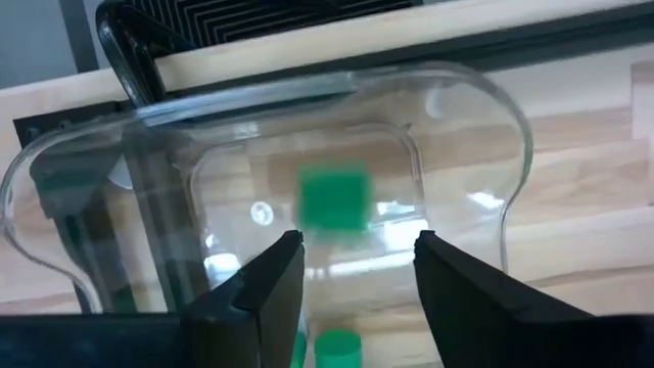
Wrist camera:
- Along the approach axis only, how far from the fingertips to the green block at [334, 185]?
- Around 96 mm.
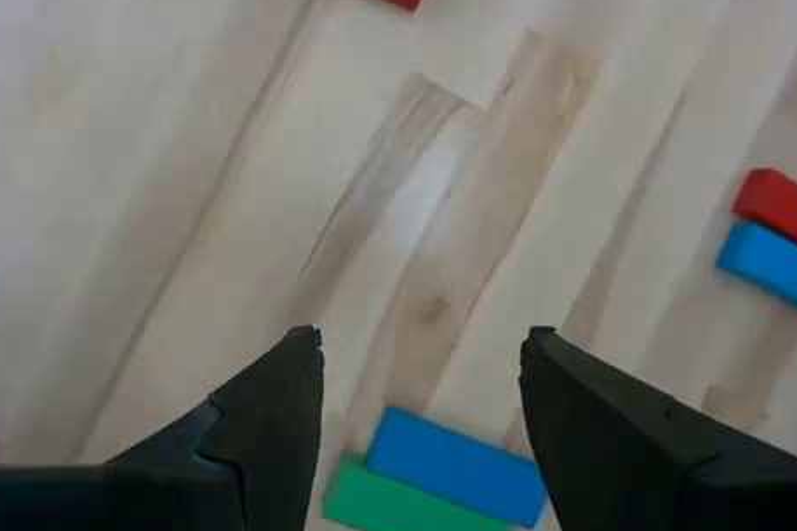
- Along the approach axis only, how far from the fingertips to the blue block at [462, 470]?
- Around 124 mm.
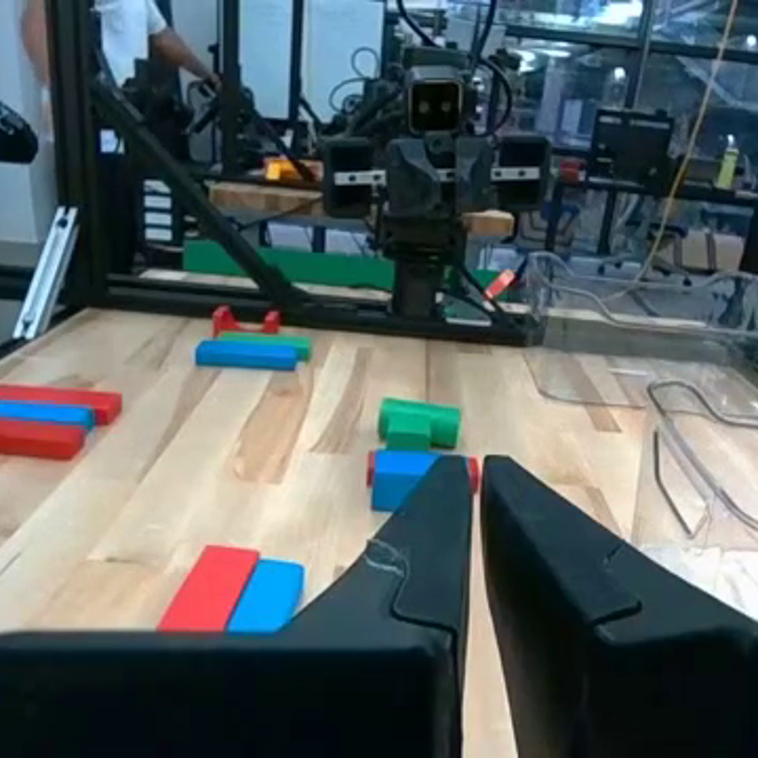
- Along the approach axis only, how far from the fingertips to the red block at [217, 580]?
- Around 178 mm.
